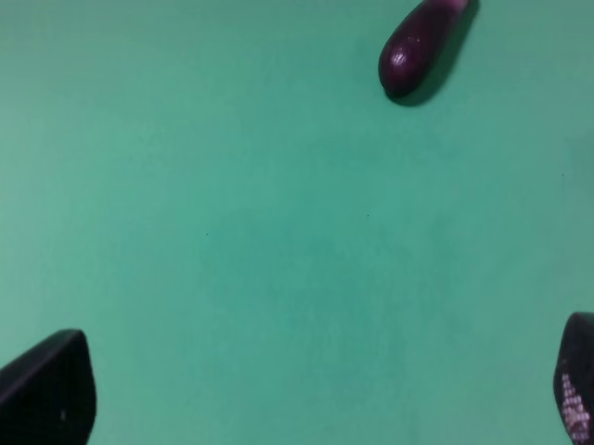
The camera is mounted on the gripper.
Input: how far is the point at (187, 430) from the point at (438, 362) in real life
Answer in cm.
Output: Roughly 15.2 cm.
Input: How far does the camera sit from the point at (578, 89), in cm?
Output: 43.2 cm, roughly.
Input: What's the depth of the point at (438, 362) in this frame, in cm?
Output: Roughly 34.1 cm from the viewpoint.
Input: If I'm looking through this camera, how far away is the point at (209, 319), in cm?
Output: The depth is 35.5 cm.
